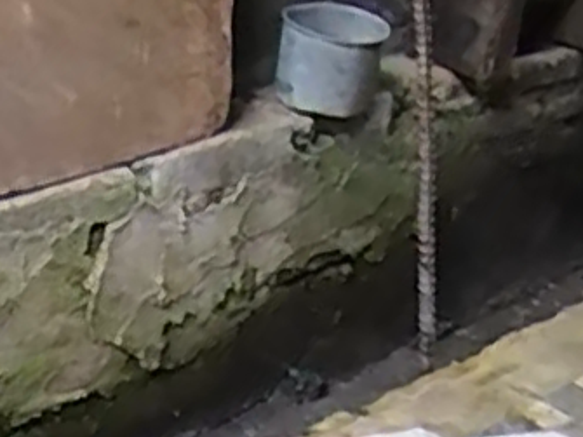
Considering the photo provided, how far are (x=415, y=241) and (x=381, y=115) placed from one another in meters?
0.199

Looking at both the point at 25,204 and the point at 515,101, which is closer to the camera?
the point at 25,204

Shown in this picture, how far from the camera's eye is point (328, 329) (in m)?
1.366

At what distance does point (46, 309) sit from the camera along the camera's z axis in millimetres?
984

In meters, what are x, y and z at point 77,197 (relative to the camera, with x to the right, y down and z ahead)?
(-0.203, -0.020, 0.960)

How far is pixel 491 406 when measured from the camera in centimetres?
103.6

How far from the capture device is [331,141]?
3.925 ft

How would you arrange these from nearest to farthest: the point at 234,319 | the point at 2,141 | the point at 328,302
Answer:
1. the point at 2,141
2. the point at 234,319
3. the point at 328,302

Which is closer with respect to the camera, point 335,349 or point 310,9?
point 310,9

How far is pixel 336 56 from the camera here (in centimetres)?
109.5

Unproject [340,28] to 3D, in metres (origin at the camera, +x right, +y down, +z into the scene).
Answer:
(0.054, -0.212, 1.134)

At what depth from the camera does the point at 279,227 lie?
1.199 m

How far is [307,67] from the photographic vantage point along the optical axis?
1.137 metres

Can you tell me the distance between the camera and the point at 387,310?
4.689 ft

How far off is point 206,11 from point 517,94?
602mm

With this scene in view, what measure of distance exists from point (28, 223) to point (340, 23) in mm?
426

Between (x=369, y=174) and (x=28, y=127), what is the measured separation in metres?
0.507

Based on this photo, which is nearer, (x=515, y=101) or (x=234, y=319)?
(x=234, y=319)

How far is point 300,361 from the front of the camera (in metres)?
1.351

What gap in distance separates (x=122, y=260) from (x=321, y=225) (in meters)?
0.319

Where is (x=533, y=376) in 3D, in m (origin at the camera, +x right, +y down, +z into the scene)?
(0.259, 0.169, 1.099)

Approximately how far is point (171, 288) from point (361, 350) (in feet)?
1.308

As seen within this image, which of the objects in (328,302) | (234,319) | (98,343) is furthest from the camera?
(328,302)
